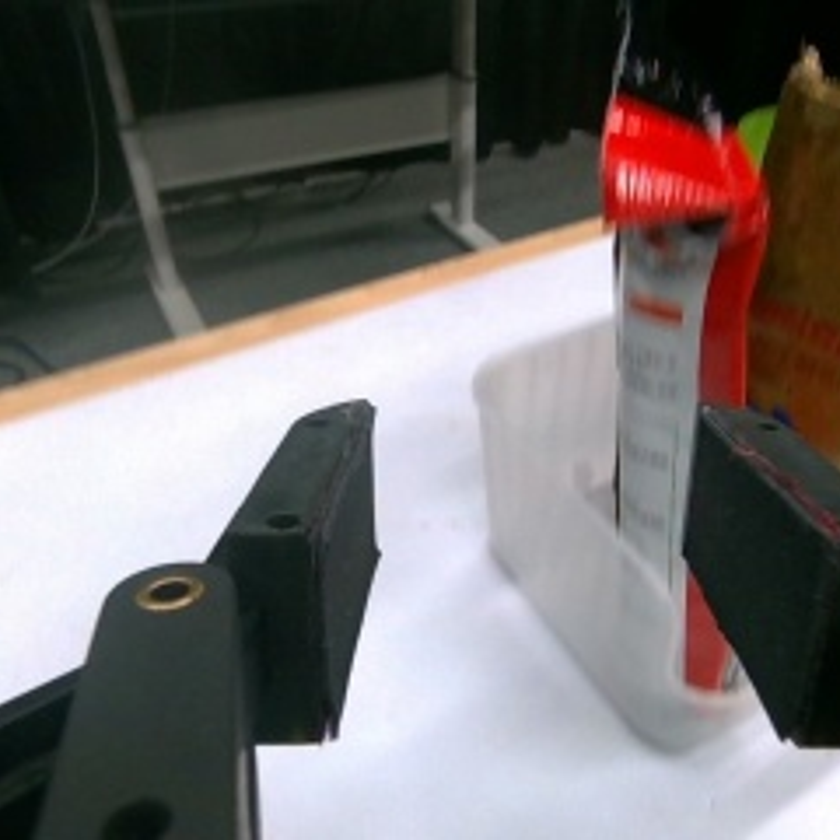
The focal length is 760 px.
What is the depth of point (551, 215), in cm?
211.0
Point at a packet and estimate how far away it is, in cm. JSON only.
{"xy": [684, 190], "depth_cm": 15.6}
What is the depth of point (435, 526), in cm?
35.5
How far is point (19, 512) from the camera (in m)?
0.36
